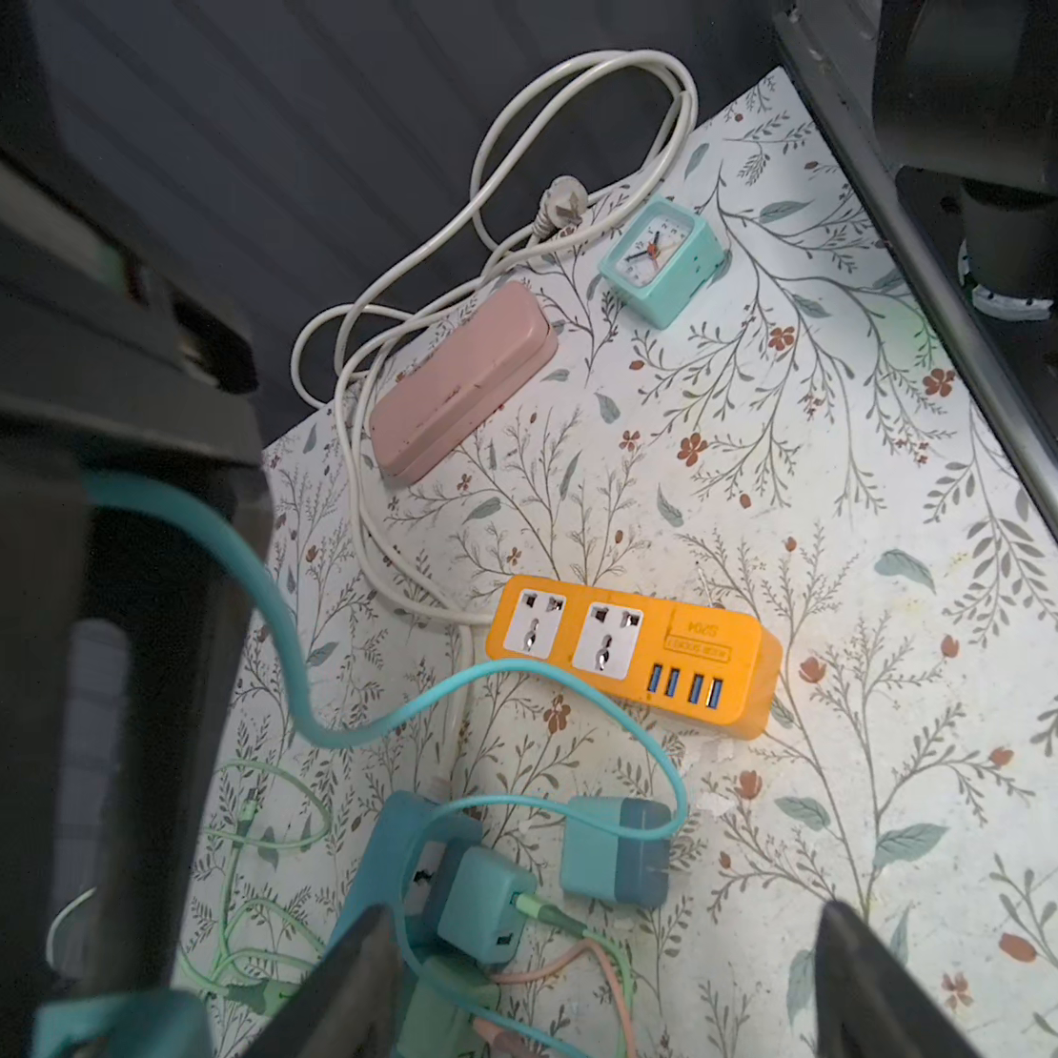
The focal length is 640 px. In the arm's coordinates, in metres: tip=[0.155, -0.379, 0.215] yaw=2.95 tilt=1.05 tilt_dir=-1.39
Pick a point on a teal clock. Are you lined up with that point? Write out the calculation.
Teal clock: pixel (661, 257)
Spot straight below the gripper: (882, 925)
Gap right in the picture ≈ -0.058 m
Gap up in the picture ≈ 0.355 m
Picture right, in the arm's axes = (cos(yaw), sin(yaw)) = (cos(2.95), sin(2.95)) = (-0.982, 0.190)
Picture up, in the arm's axes = (-sin(yaw), cos(yaw)) = (-0.190, -0.982)
Move = gap right × picture right + gap up × picture up = -0.058 × (-0.982, 0.190) + 0.355 × (-0.190, -0.982) = (-0.010, -0.360) m
Target = tip + move = (0.155, -0.379) + (-0.010, -0.360) = (0.145, -0.739) m
Length of the move = √((-0.010)² + (-0.360)²) = 0.360 m
Lined up (within 0.02 m)? 0.360 ≥ 0.02, so no
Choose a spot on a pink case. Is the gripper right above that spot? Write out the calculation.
Pink case: pixel (463, 380)
Spot straight below the gripper: (882, 925)
Gap right in the picture ≈ -0.218 m
Gap up in the picture ≈ 0.332 m
Picture right, in the arm's axes = (cos(yaw), sin(yaw)) = (cos(2.95), sin(2.95)) = (-0.982, 0.190)
Picture up, in the arm's axes = (-sin(yaw), cos(yaw)) = (-0.190, -0.982)
Move = gap right × picture right + gap up × picture up = -0.218 × (-0.982, 0.190) + 0.332 × (-0.190, -0.982) = (0.151, -0.367) m
Target = tip + move = (0.155, -0.379) + (0.151, -0.367) = (0.306, -0.746) m
Length of the move = √(0.151² + (-0.367)²) = 0.397 m
Lined up (within 0.02 m)? 0.397 ≥ 0.02, so no
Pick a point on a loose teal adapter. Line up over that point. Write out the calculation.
Loose teal adapter: pixel (614, 853)
Spot straight below the gripper: (882, 925)
Gap right in the picture ≈ -0.101 m
Gap up in the picture ≈ 0.027 m
Picture right, in the arm's axes = (cos(yaw), sin(yaw)) = (cos(2.95), sin(2.95)) = (-0.982, 0.190)
Picture up, in the arm's axes = (-sin(yaw), cos(yaw)) = (-0.190, -0.982)
Move = gap right × picture right + gap up × picture up = -0.101 × (-0.982, 0.190) + 0.027 × (-0.190, -0.982) = (0.094, -0.046) m
Target = tip + move = (0.155, -0.379) + (0.094, -0.046) = (0.249, -0.425) m
Length of the move = √(0.094² + (-0.046)²) = 0.105 m
Already lined up (within 0.02 m)? 0.105 ≥ 0.02, so no
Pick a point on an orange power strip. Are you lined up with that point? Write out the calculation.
Orange power strip: pixel (628, 644)
Spot straight below the gripper: (882, 925)
Gap right in the picture ≈ -0.089 m
Gap up in the picture ≈ 0.115 m
Picture right, in the arm's axes = (cos(yaw), sin(yaw)) = (cos(2.95), sin(2.95)) = (-0.982, 0.190)
Picture up, in the arm's axes = (-sin(yaw), cos(yaw)) = (-0.190, -0.982)
Move = gap right × picture right + gap up × picture up = -0.089 × (-0.982, 0.190) + 0.115 × (-0.190, -0.982) = (0.066, -0.130) m
Target = tip + move = (0.155, -0.379) + (0.066, -0.130) = (0.221, -0.509) m
Length of the move = √(0.066² + (-0.130)²) = 0.146 m
Lined up (within 0.02 m)? 0.146 ≥ 0.02, so no
